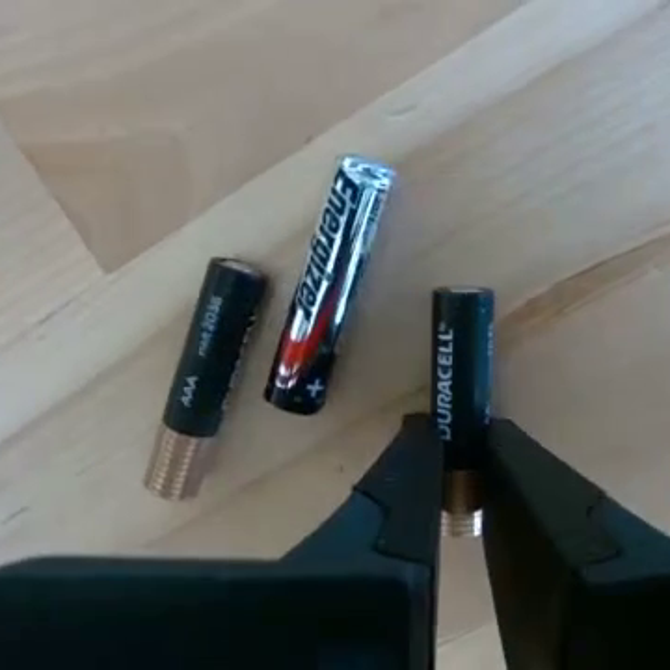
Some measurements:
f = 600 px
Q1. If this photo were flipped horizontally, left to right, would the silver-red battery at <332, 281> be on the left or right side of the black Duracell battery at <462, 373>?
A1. right

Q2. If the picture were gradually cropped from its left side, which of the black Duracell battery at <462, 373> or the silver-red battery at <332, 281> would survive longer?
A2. the black Duracell battery

